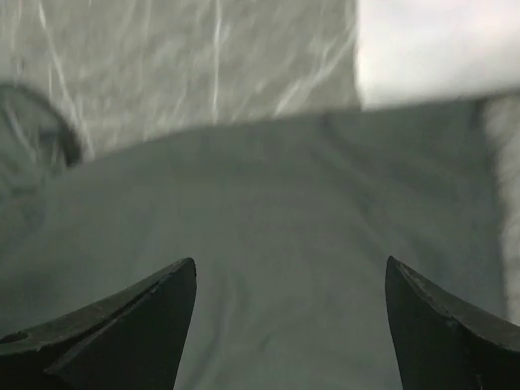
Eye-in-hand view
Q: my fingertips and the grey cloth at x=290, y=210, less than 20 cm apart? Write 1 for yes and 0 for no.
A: 1
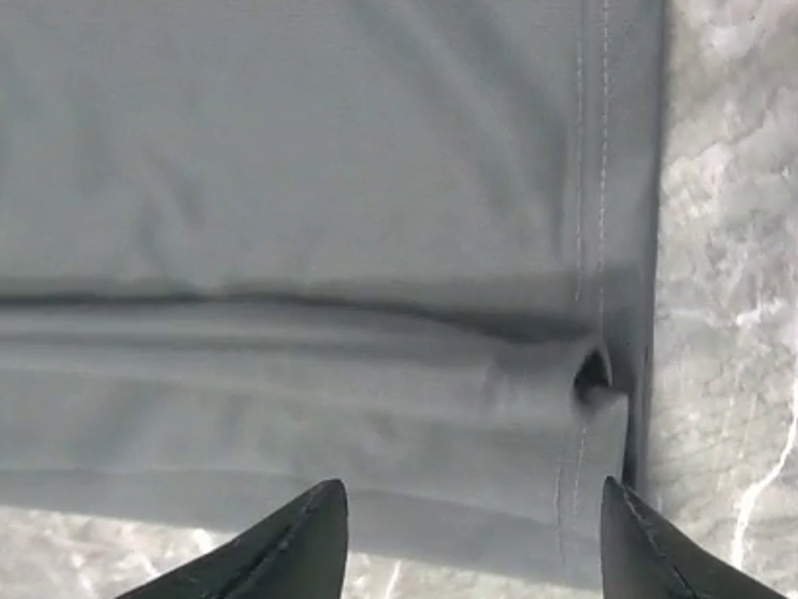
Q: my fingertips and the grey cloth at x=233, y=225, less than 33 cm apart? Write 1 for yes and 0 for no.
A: 1
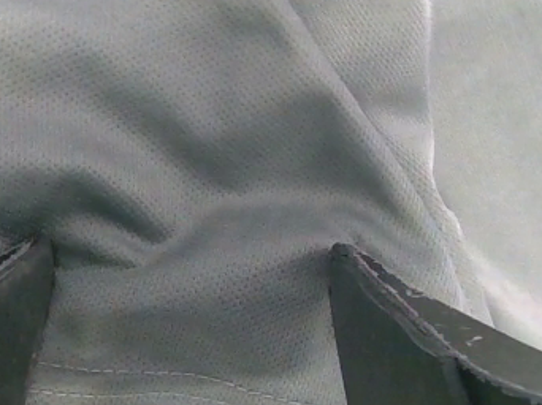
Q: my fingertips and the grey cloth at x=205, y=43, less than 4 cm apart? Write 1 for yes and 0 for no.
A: 0
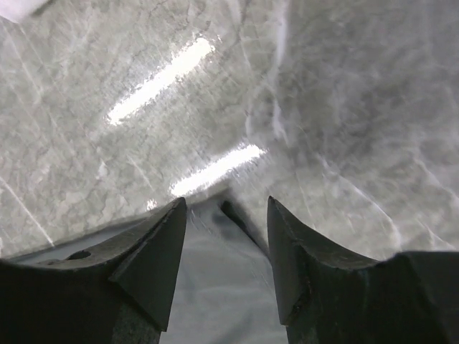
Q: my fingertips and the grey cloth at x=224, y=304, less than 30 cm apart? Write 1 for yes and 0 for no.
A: 1
